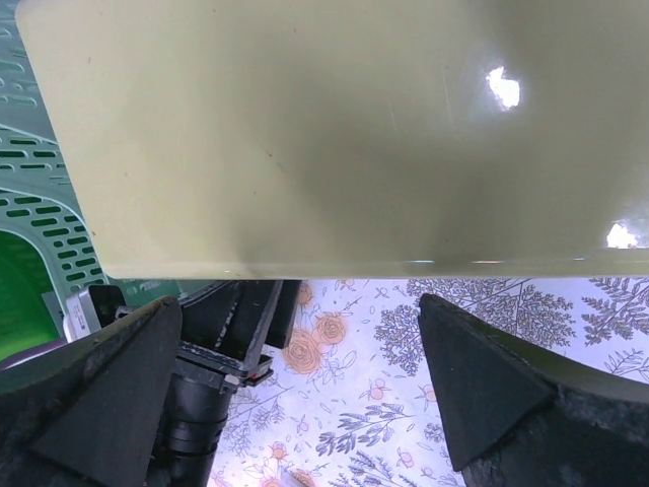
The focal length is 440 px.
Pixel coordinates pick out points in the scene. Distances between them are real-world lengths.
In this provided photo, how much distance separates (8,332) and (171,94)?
28.9 cm

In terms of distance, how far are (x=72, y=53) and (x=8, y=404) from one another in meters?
0.184

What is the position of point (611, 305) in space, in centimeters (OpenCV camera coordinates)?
(18.7, 4.1, 29.3)

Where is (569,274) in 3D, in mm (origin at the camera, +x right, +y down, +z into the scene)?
(78, 10, 144)

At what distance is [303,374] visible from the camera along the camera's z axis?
1.341 feet

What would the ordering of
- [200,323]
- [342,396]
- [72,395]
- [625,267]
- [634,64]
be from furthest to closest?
1. [342,396]
2. [200,323]
3. [625,267]
4. [634,64]
5. [72,395]

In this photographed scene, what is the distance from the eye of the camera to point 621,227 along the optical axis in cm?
13.2

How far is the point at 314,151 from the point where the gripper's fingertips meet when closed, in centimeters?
5.6

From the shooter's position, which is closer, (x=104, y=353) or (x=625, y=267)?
(x=104, y=353)

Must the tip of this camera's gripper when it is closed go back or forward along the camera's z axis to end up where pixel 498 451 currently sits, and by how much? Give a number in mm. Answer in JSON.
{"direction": "back", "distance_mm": 59}

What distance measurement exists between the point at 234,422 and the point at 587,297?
0.350 metres

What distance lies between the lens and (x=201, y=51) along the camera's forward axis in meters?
0.165

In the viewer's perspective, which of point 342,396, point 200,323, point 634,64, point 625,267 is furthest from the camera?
point 342,396

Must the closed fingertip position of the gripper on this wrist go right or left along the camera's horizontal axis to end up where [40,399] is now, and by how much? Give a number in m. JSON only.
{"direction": "left", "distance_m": 0.037}

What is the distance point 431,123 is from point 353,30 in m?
0.039

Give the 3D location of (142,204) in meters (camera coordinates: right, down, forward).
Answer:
(-0.088, -0.019, 0.207)

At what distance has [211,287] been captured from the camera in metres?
0.290

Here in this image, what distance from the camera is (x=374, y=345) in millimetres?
372

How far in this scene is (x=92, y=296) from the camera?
1.044ft

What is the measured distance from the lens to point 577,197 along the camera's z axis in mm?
133

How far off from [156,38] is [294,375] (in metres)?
0.321

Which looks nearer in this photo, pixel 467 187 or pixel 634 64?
pixel 634 64

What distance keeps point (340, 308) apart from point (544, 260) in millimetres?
248

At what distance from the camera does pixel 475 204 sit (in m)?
0.146

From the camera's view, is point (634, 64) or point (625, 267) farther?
point (625, 267)

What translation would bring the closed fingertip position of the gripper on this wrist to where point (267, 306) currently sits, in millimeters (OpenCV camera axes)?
(-29, 21, 135)

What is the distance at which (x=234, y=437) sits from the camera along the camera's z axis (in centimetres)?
46.2
